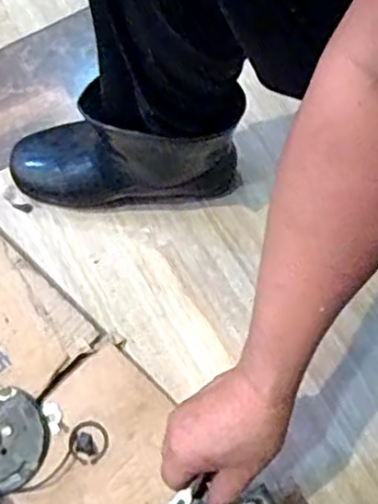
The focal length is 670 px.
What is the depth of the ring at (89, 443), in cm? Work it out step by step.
Opposite edges: (88, 420), (88, 464)
Physical size ≈ 4.3 cm
Apparent size = 464 - 420 = 44 px
Distance from the camera = focal length × physical size / apparent size = 670 × 4.3 / 44 = 65.5 cm
